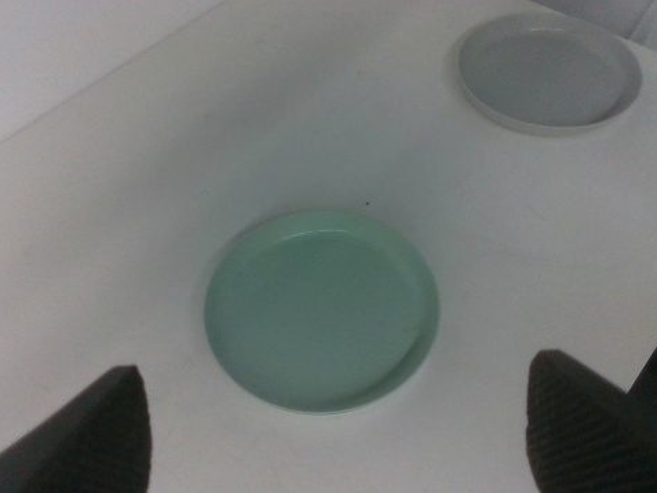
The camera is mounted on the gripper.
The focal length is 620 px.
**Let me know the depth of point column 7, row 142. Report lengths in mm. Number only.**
680

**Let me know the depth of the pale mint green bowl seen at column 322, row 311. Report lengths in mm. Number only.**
515

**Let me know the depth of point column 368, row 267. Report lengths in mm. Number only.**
540

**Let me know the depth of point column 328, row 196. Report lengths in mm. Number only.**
604

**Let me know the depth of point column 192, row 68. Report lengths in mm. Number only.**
746

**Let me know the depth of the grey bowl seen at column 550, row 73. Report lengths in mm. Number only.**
678

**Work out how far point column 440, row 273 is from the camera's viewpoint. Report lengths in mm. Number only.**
538

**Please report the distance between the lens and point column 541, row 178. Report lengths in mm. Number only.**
595

